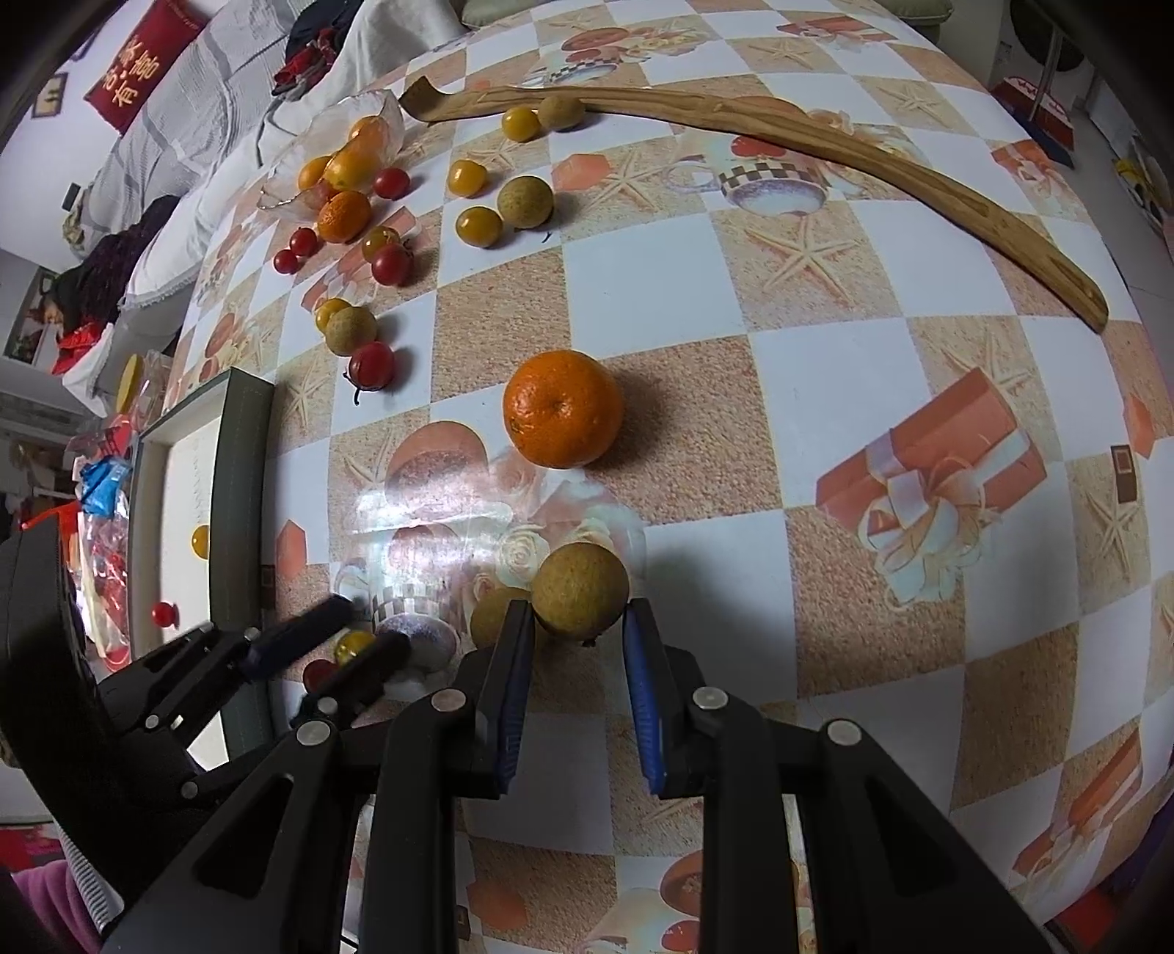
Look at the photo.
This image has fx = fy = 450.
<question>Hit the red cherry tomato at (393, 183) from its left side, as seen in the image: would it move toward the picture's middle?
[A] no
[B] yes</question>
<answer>B</answer>
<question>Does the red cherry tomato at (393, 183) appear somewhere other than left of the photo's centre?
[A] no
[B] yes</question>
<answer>A</answer>
